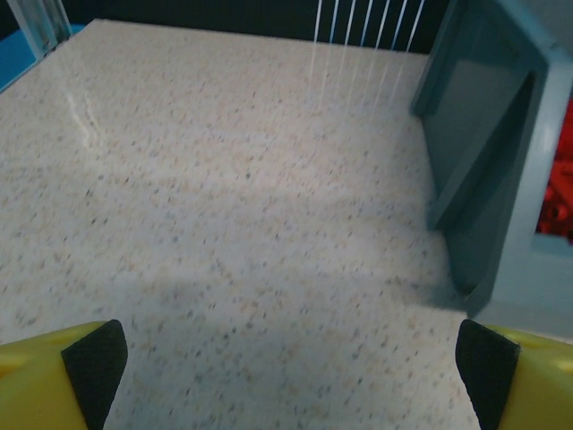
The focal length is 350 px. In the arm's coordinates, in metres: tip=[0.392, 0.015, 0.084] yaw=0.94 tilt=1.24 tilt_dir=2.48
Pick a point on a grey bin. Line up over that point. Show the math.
Grey bin: pixel (494, 93)
Where the gripper would land: (275, 416)
Error right in the picture: about 0.101 m
Error up in the picture: about 0.127 m
Picture right, in the arm's axes = (cos(yaw), sin(yaw)) = (cos(0.94), sin(0.94)) = (0.590, 0.808)
Picture up, in the arm's axes = (-sin(yaw), cos(yaw)) = (-0.808, 0.590)
Move = error right * picture right + error up * picture up = 0.101 * (0.590, 0.808) + 0.127 * (-0.808, 0.590) = (-0.043, 0.157) m
Target = tip + move = (0.392, 0.015) + (-0.043, 0.157) = (0.349, 0.172) m
Length of the move = sqrt((-0.043)^2 + 0.157^2) = 0.163 m
Already lined up (within 0.02 m)? 0.163 >= 0.02, so no
